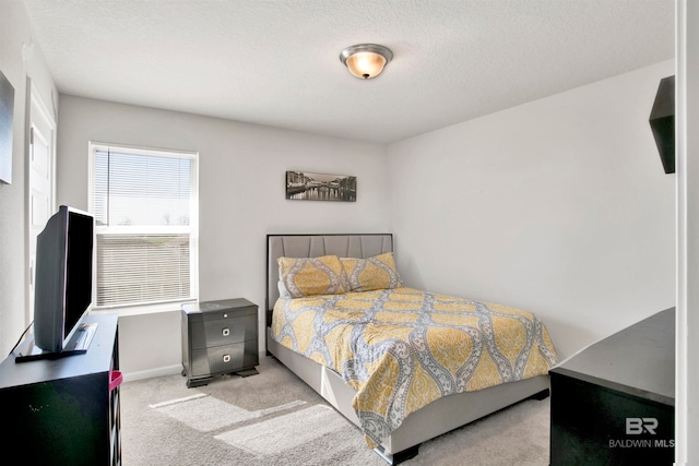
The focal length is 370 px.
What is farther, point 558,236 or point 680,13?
point 558,236

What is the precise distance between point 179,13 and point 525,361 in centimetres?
305

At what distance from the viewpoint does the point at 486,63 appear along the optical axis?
2.51 metres

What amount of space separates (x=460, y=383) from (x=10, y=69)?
2799 millimetres

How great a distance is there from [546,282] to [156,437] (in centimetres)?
310

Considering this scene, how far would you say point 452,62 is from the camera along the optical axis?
249 cm

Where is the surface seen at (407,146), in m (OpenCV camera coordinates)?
(0.71, -1.04, 4.54)

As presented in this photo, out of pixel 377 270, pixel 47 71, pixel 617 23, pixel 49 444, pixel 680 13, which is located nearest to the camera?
pixel 680 13

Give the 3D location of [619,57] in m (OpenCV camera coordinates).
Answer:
(1.74, -1.13, 2.42)

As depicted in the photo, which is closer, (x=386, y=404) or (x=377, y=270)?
(x=386, y=404)

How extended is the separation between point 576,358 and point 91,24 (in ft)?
8.94

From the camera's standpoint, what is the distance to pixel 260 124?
154 inches

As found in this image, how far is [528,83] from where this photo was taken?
284cm

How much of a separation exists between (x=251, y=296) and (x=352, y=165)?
6.41 feet

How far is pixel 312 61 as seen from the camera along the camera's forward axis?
8.09 feet

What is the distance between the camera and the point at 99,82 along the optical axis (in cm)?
278

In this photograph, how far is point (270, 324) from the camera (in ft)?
12.6

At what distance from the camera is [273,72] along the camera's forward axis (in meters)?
2.63

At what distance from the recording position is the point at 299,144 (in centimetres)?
419

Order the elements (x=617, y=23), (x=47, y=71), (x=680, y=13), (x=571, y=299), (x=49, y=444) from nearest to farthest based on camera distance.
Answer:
(x=680, y=13) → (x=49, y=444) → (x=617, y=23) → (x=47, y=71) → (x=571, y=299)

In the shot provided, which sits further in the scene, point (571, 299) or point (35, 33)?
point (571, 299)

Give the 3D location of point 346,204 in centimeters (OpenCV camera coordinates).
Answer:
(-3, -34, 455)

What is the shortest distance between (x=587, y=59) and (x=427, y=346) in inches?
83.6
